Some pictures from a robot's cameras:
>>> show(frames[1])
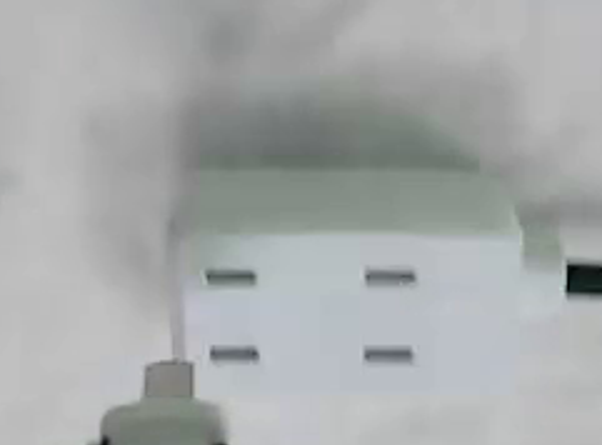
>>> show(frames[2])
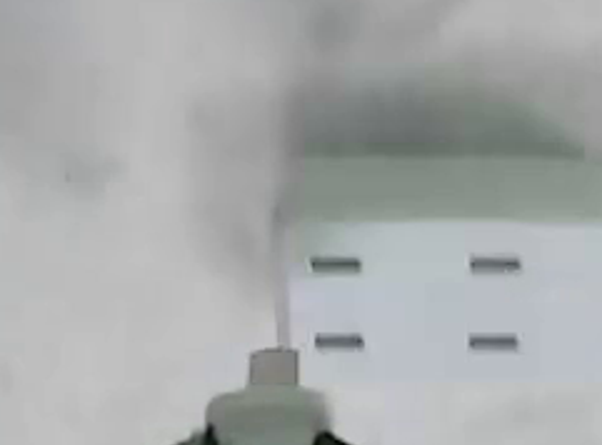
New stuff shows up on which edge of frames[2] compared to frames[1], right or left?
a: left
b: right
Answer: a
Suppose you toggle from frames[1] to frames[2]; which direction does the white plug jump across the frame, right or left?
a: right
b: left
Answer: a
